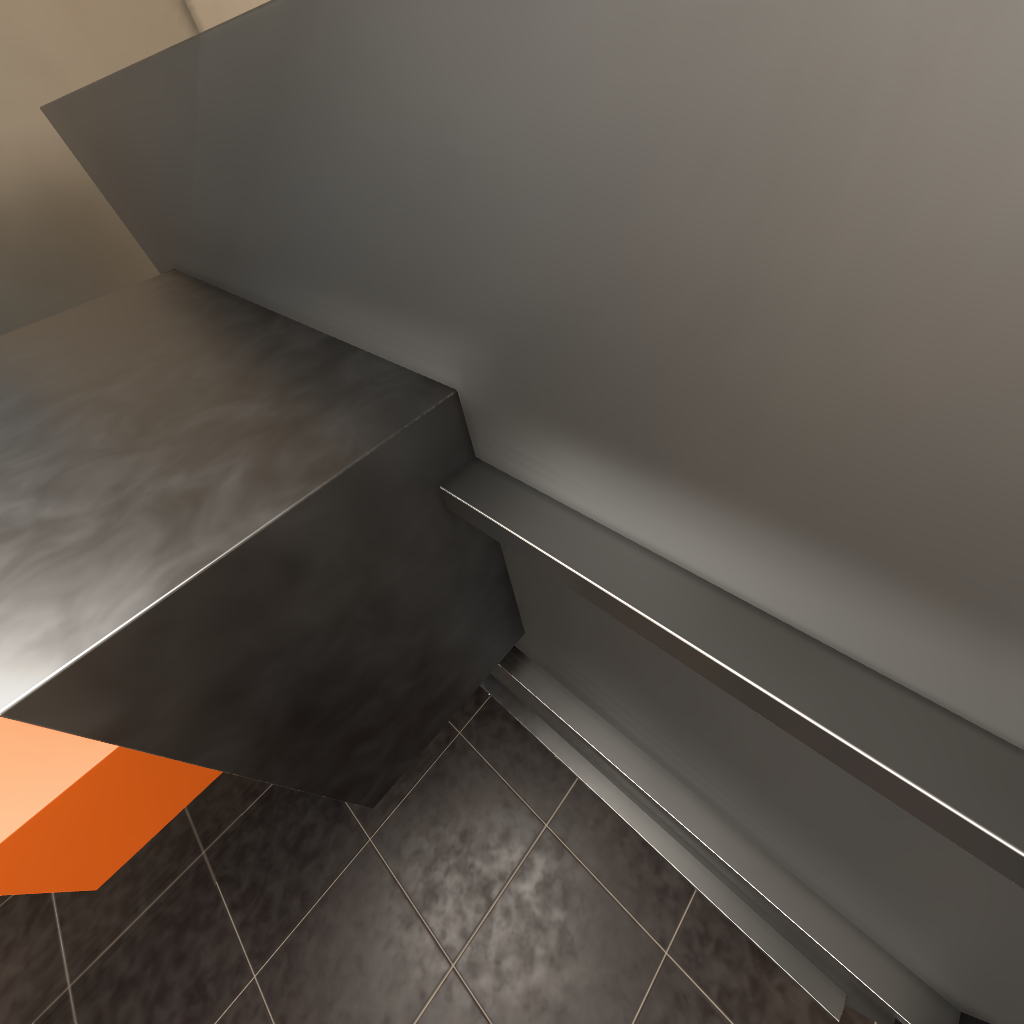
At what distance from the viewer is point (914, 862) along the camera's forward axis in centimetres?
31.1

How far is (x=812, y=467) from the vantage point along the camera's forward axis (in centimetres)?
16.9

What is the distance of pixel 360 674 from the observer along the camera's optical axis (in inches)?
15.24

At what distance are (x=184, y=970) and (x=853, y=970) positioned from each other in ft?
5.867

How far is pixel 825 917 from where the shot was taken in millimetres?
497

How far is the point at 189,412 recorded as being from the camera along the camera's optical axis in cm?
35.7

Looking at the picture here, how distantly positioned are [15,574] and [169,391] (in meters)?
0.203

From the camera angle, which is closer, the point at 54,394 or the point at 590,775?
the point at 54,394

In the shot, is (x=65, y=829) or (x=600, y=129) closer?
(x=600, y=129)

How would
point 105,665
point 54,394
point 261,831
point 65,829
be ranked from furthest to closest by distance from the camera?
point 261,831 > point 65,829 > point 54,394 > point 105,665

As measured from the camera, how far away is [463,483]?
0.352m

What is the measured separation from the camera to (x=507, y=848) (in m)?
1.310

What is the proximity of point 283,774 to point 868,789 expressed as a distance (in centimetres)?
46.5

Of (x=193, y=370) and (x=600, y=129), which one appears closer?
(x=600, y=129)

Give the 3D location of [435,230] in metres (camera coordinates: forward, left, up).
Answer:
(0.226, 0.042, 0.155)

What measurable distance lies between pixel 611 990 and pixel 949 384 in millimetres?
1631

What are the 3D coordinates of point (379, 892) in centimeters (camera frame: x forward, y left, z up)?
(128.5, 41.4, -119.0)

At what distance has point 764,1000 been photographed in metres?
1.043

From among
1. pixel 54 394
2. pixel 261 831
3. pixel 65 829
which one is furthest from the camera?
pixel 261 831

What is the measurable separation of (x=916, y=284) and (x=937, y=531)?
0.301 feet

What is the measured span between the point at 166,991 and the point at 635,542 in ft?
6.561

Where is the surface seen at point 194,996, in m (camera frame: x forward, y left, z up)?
(1.194, 0.923, -1.409)

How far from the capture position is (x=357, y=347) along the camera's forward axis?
1.285ft
